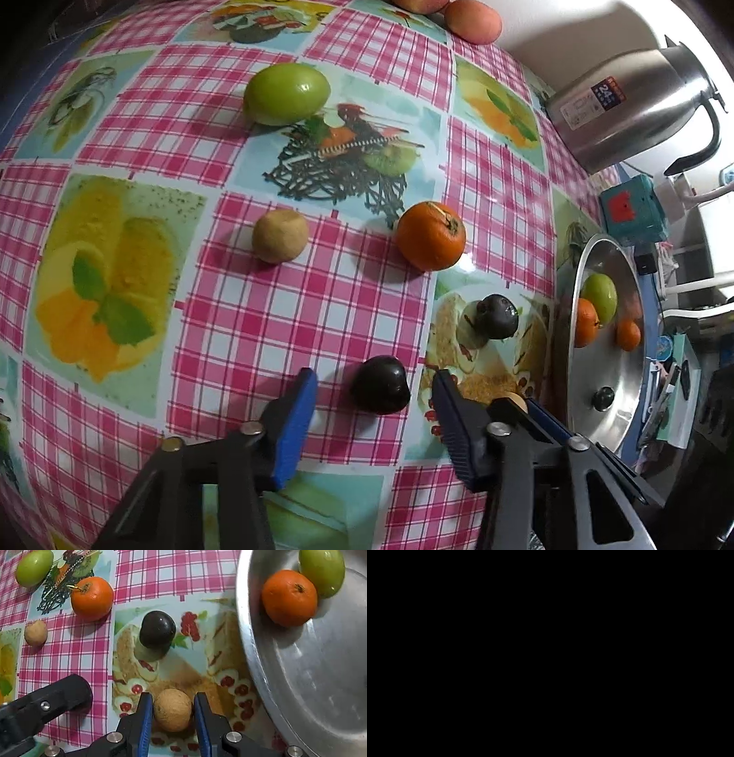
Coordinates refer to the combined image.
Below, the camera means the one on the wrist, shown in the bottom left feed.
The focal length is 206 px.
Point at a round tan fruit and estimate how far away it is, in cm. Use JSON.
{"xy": [173, 709], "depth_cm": 11.3}
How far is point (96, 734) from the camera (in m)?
0.149
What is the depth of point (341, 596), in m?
0.127
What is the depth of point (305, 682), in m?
0.122
